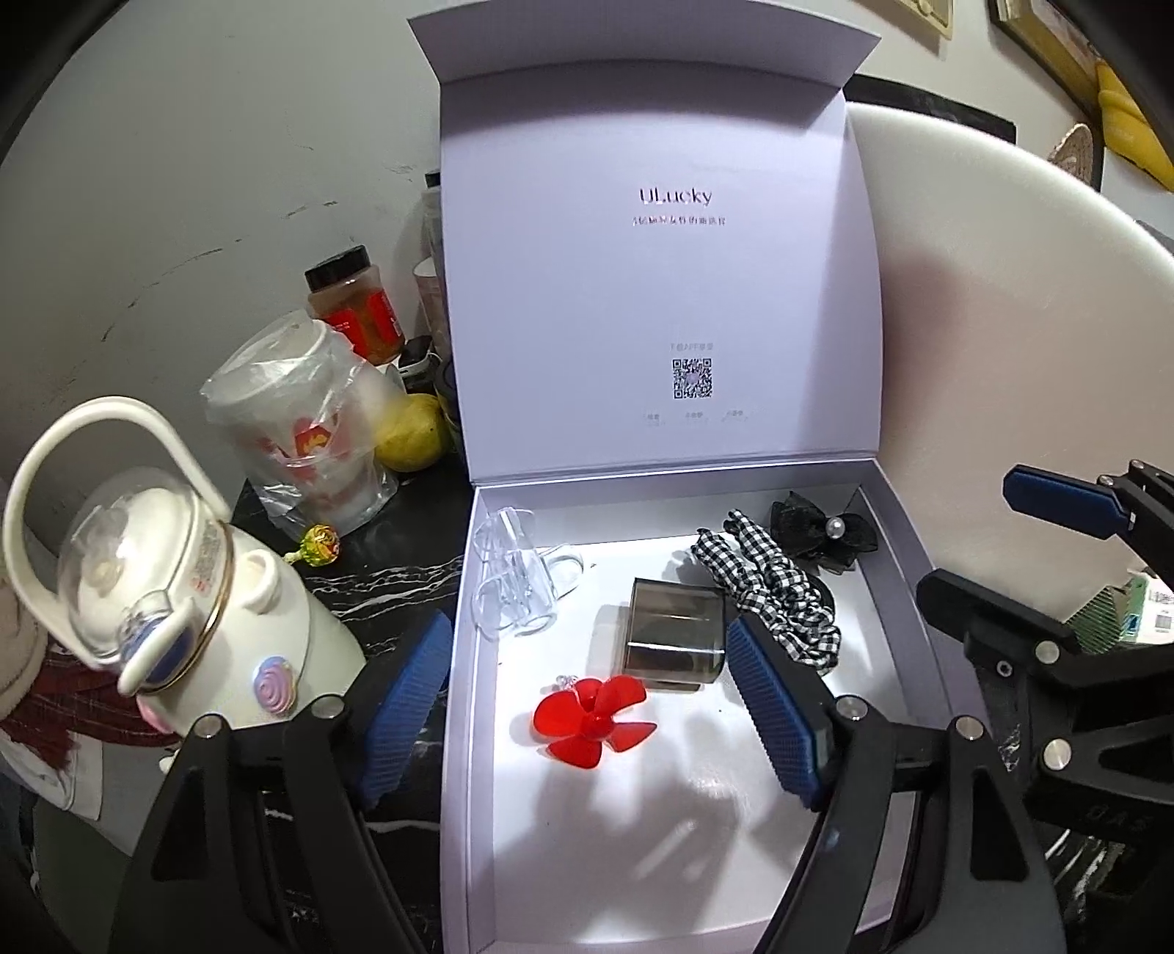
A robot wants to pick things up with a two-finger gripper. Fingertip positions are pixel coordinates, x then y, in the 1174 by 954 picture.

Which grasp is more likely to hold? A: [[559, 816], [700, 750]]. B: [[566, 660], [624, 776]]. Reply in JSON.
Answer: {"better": "B", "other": "misses"}

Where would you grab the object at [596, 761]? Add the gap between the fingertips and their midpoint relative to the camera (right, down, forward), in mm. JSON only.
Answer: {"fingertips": [[567, 671], [620, 767]], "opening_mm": 53, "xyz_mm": [3, 100, 186]}

